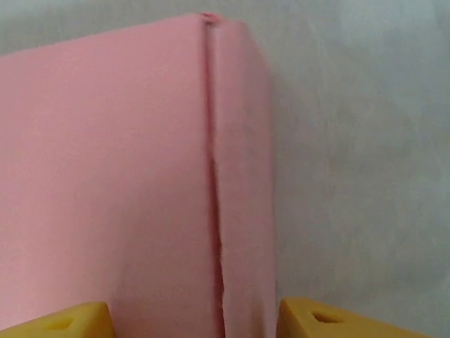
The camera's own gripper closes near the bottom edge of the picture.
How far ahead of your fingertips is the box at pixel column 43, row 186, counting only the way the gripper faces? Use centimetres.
2.2 cm
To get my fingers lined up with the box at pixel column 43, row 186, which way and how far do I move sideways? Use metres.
left 0.037 m
